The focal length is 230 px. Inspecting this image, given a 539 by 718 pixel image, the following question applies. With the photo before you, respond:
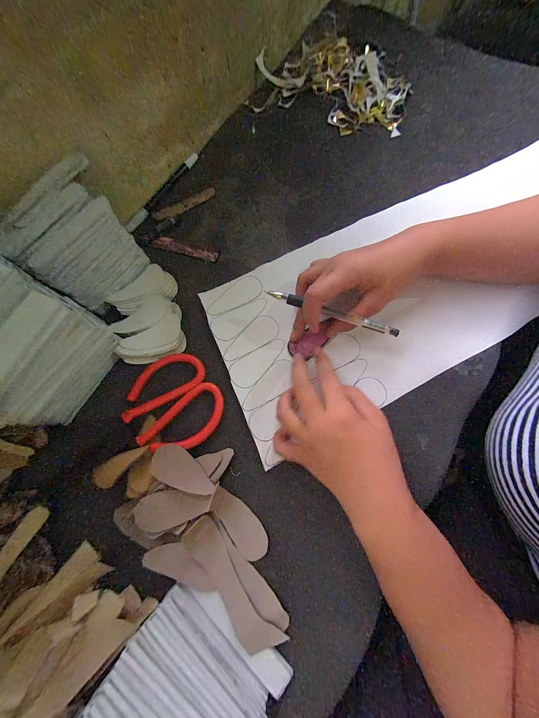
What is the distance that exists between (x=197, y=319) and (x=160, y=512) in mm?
195

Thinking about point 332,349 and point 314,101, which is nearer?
point 332,349

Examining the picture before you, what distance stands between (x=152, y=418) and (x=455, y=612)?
30.2cm

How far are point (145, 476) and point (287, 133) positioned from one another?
0.47m

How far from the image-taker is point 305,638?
192mm

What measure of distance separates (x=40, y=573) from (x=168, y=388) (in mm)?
188

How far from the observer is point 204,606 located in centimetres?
19.8

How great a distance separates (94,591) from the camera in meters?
0.20

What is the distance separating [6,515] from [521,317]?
0.56 meters

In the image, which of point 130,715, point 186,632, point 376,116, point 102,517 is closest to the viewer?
point 130,715

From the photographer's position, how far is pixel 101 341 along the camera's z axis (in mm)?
230

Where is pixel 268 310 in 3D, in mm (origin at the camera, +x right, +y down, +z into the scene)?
(-2, -56, 272)

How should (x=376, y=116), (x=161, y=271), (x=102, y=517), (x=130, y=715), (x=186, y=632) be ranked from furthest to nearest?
1. (x=376, y=116)
2. (x=161, y=271)
3. (x=102, y=517)
4. (x=186, y=632)
5. (x=130, y=715)

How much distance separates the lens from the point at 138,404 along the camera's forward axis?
0.25 meters

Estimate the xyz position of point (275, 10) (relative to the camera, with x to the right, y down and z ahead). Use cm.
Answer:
(0.8, -50.9, 34.1)

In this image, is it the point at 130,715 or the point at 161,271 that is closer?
the point at 130,715

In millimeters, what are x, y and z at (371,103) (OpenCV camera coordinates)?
(143, -358, 326)

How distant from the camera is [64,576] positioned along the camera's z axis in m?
0.21

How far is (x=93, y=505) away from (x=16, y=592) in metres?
0.08

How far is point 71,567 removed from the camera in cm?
20.9

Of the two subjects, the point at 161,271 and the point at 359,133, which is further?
the point at 359,133

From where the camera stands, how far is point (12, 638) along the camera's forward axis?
190 mm

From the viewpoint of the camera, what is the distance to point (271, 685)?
0.18m
